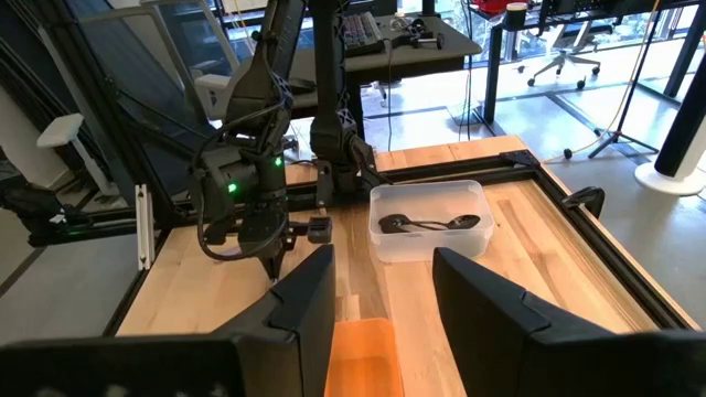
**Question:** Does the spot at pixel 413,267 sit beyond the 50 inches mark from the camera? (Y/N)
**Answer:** N.

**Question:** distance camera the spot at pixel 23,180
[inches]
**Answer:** 25.1 inches.

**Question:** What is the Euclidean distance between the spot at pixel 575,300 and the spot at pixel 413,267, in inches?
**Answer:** 8.8 inches.

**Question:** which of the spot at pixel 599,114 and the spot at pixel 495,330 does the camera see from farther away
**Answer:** The spot at pixel 599,114.

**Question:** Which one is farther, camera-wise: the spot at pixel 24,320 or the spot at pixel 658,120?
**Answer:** The spot at pixel 658,120.

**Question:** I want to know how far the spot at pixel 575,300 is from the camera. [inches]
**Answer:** 18.8 inches.

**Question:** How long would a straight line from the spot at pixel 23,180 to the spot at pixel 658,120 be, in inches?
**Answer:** 128.6 inches.

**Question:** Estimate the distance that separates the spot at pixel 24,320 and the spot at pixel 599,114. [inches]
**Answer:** 144.2 inches.

